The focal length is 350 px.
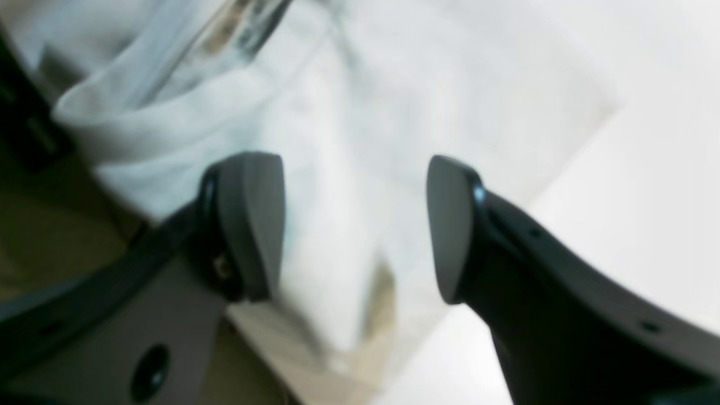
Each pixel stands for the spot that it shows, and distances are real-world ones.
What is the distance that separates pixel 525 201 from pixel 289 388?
0.604 feet

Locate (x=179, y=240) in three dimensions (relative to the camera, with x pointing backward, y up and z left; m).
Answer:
(-0.074, -0.008, 0.038)

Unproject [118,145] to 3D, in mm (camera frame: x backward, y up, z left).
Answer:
(-137, 23, 95)

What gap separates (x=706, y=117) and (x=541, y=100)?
0.146 meters

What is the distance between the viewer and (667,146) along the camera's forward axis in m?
0.257

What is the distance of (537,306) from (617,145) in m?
0.238

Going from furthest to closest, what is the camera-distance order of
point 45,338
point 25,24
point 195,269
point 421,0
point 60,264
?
point 60,264 → point 421,0 → point 25,24 → point 195,269 → point 45,338

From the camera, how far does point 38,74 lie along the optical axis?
6.31 inches

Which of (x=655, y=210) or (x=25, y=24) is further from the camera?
(x=655, y=210)

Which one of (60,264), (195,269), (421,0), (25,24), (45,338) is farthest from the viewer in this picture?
(60,264)

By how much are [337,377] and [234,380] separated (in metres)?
0.829

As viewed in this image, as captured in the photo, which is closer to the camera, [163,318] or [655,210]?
[163,318]

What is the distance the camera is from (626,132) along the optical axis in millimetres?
248

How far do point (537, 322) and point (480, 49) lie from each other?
0.655 feet

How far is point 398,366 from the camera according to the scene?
0.208 metres

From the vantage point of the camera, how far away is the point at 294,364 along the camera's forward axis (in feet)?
0.633

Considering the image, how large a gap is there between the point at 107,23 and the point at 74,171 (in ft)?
2.779

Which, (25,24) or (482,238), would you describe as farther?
(25,24)

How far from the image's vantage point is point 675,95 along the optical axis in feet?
0.848

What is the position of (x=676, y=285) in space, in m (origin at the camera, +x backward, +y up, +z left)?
(-0.259, -0.061, -0.233)

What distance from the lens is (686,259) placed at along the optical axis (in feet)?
0.858

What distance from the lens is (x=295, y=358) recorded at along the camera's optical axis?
19.3cm

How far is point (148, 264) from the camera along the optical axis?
0.219 ft
